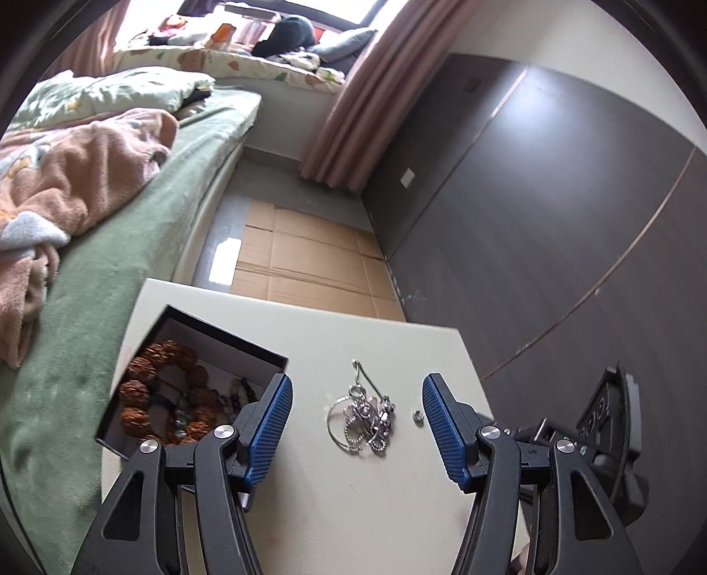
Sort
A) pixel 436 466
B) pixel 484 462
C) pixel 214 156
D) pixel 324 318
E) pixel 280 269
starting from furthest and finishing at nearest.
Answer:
pixel 280 269, pixel 214 156, pixel 324 318, pixel 436 466, pixel 484 462

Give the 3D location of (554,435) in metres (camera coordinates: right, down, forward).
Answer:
(0.128, 0.082, 0.126)

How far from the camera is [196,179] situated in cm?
40.6

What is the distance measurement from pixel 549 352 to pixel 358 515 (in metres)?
0.61

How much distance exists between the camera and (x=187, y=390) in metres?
0.18

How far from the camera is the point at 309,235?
1.19 m

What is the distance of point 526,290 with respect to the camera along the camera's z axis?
644 mm

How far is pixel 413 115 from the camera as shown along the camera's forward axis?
1.27 m

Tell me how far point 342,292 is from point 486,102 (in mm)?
1021

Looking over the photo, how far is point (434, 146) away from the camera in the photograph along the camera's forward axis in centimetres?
109.1

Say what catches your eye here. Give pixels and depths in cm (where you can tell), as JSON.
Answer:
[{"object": "dark wall", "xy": [553, 199], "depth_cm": 57.4}, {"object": "small silver ring", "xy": [416, 416]}, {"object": "black open box", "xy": [186, 385], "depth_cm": 18.4}, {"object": "brown bead bracelet", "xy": [164, 394]}, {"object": "white table", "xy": [354, 509], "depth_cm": 18.8}]

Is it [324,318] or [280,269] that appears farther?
[280,269]

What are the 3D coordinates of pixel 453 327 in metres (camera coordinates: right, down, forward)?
(0.328, 0.066, 0.873)

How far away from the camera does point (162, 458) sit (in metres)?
0.06

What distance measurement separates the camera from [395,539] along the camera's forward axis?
6.99 inches

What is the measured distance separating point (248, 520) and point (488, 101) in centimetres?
135.0

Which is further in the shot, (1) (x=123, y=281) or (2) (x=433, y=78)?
(2) (x=433, y=78)

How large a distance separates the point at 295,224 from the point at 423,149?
733 mm
